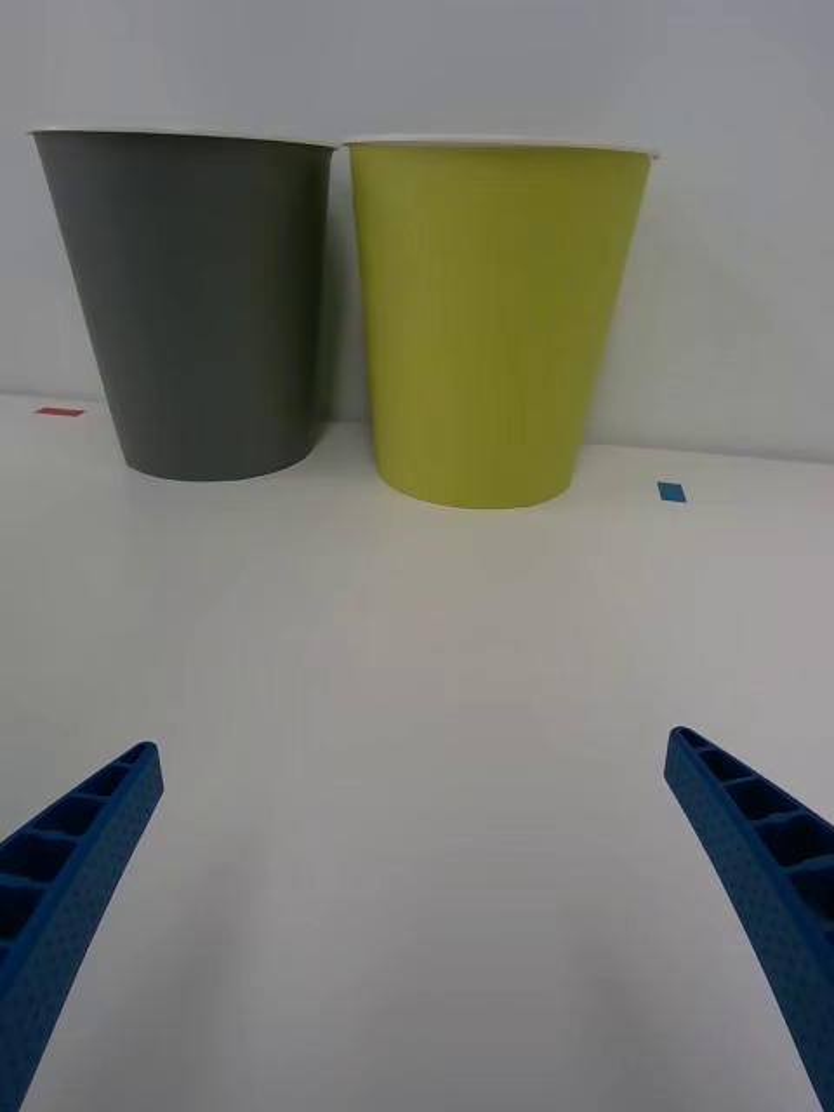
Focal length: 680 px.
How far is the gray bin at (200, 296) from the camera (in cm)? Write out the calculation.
True span ≈ 23.1 cm
Opposite edges: (162, 476), (183, 134)
Apparent span = sqrt((183 - 162)^2 + (476 - 134)^2) = 343 px
Distance from the camera = focal length * true span / apparent span = 680 * 23.1 / 343 = 45.8 cm
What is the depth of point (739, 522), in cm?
49.0
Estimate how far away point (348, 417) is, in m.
0.661
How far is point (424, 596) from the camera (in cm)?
38.7
